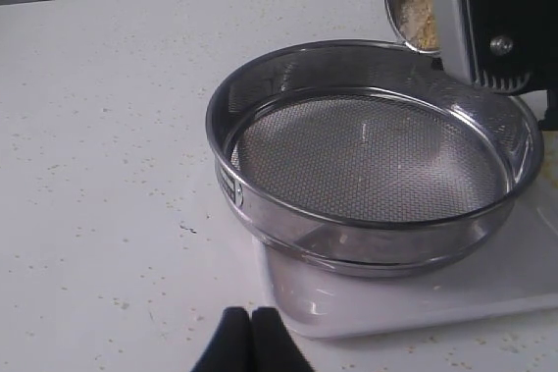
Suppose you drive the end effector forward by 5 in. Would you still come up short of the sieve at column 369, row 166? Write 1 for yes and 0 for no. 1
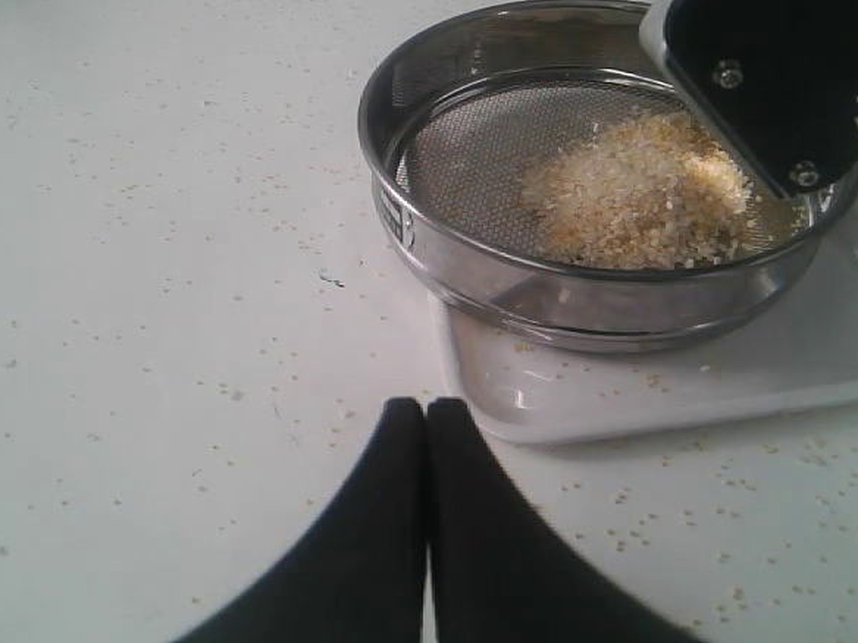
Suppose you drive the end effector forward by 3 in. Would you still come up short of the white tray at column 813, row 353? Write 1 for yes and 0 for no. 1
